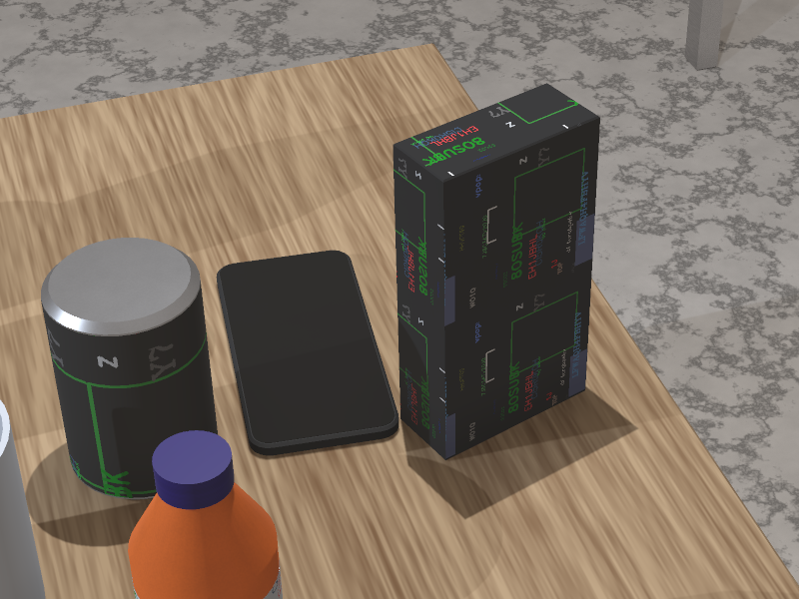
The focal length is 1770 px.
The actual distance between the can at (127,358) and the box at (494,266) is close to 0.175 m.
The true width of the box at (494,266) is 0.099 m.
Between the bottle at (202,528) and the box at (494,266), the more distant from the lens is the box.
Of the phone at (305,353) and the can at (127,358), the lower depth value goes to the can.
